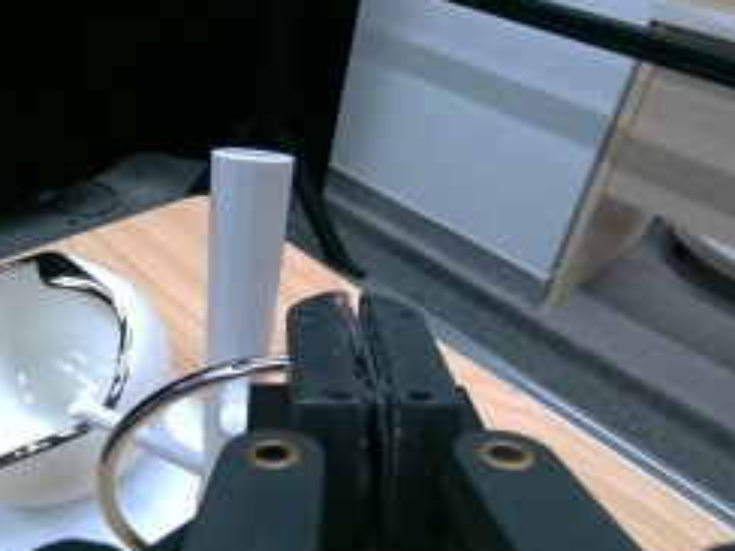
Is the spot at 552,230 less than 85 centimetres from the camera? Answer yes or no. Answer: no
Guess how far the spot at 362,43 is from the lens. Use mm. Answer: 1752 millimetres
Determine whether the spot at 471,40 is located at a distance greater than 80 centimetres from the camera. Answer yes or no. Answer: yes
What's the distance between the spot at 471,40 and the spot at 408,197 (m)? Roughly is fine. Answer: 0.45 metres
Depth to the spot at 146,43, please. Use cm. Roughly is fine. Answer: 157 centimetres
